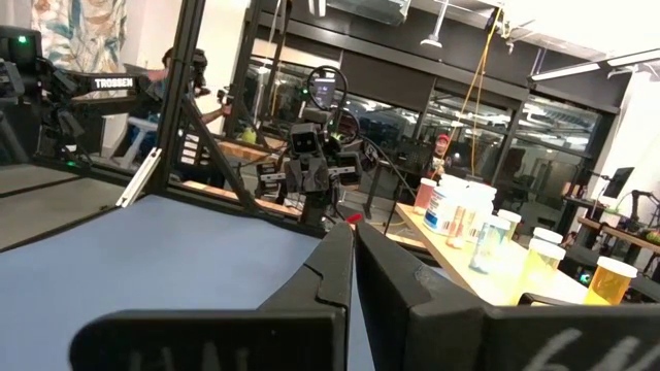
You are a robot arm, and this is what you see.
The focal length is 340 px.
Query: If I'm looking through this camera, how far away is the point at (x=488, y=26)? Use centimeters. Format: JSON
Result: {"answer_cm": 389}
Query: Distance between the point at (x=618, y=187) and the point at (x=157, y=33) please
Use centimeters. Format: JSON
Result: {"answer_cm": 524}
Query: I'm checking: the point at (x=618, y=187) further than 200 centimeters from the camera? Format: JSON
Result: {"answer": true}
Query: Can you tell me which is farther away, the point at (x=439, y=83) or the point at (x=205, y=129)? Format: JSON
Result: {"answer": "point at (x=439, y=83)"}
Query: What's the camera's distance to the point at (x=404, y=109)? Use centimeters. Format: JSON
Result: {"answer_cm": 427}
